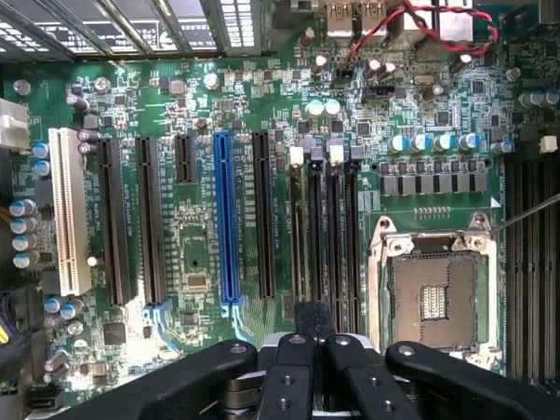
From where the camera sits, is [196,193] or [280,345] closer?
[280,345]

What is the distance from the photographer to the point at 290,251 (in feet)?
0.682

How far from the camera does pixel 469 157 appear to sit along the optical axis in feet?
0.687

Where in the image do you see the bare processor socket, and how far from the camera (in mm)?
[434, 294], 211 mm

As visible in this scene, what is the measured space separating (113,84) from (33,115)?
0.046 meters

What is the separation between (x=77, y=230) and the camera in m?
0.191

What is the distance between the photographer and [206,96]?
202 millimetres

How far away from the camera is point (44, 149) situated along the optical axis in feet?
0.631

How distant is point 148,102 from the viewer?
20.1 centimetres

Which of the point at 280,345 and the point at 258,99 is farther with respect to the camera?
the point at 258,99

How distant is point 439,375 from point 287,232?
125mm

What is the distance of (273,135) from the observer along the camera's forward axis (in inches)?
8.05

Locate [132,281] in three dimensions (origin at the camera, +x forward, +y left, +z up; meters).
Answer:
(0.205, 0.083, -0.040)

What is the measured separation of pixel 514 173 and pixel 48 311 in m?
0.271

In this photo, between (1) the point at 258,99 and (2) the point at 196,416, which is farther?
(1) the point at 258,99

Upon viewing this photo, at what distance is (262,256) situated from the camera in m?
0.203

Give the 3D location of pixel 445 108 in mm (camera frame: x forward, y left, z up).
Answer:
(208, -95, 58)

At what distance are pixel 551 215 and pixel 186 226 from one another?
0.211m
